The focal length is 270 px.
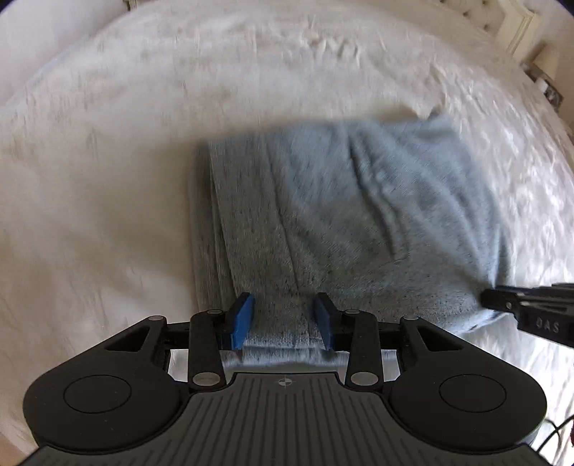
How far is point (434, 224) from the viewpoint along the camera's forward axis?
17.1 cm

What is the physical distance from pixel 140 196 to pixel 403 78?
16.24 inches

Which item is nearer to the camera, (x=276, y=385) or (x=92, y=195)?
(x=276, y=385)

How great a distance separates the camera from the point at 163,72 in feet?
0.78

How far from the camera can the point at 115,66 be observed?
235 mm

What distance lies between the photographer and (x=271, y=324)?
13.9cm

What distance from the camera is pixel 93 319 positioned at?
12.3 cm

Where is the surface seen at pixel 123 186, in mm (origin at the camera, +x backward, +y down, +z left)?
(-166, -40, 118)

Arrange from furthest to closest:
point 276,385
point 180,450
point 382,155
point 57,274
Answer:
1. point 382,155
2. point 57,274
3. point 276,385
4. point 180,450

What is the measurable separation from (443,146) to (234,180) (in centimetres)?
18.6

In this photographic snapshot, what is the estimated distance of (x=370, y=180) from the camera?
0.17 m

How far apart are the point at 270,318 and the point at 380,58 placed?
1.486 feet

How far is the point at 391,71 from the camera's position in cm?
34.3

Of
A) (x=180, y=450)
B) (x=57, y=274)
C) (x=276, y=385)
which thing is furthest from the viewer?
(x=57, y=274)

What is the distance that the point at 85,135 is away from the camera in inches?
7.01

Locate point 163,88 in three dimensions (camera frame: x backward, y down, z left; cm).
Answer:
(-22.3, -16.0, 12.7)

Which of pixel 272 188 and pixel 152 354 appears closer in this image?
pixel 152 354

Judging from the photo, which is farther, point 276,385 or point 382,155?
point 382,155

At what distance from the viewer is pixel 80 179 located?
0.524 ft

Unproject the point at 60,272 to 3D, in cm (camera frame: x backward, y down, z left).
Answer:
(-12.8, 2.0, 14.7)

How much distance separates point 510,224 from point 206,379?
357 mm

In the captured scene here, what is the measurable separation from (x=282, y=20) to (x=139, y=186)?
43.9 centimetres

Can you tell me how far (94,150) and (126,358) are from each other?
7.64 inches
